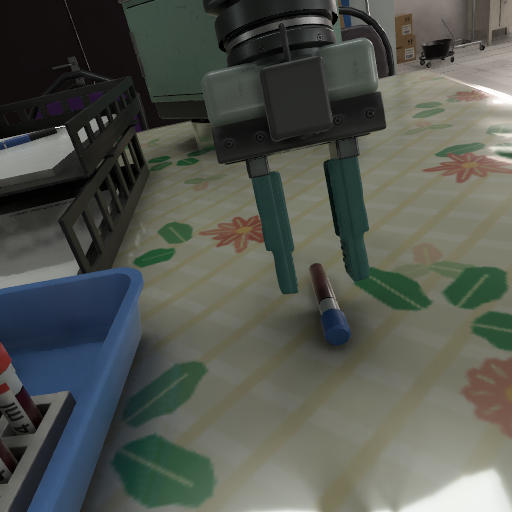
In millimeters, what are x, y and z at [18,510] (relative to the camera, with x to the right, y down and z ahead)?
(-92, 99, 174)

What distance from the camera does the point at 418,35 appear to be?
5493 millimetres

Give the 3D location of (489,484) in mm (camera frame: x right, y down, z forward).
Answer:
(94, 92, 181)

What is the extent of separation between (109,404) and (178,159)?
1.707 feet

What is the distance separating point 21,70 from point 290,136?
2.828 metres

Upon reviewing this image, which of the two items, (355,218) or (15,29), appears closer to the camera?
(355,218)

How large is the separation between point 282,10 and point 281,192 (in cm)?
9.4

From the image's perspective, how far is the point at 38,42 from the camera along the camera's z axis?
2453 mm

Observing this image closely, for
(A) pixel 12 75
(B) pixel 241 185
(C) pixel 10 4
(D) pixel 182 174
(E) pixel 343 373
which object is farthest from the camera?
(A) pixel 12 75

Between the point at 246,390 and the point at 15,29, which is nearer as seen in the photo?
the point at 246,390

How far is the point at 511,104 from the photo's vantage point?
604 mm

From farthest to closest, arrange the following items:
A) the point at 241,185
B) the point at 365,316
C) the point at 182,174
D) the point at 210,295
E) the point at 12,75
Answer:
the point at 12,75
the point at 182,174
the point at 241,185
the point at 210,295
the point at 365,316

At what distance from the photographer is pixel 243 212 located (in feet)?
1.547

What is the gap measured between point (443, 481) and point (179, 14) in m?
0.619

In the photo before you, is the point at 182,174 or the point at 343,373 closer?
the point at 343,373

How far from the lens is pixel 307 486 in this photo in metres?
0.195

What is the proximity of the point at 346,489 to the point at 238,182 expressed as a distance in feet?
1.361

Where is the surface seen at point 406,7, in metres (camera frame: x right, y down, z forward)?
(1.798, -2.968, 5.340)

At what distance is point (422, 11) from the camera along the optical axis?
536.8 centimetres

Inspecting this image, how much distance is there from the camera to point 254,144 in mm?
247

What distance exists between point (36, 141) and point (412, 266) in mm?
493

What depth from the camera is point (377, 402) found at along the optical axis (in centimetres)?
22.7

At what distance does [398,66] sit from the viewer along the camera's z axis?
5.130 metres
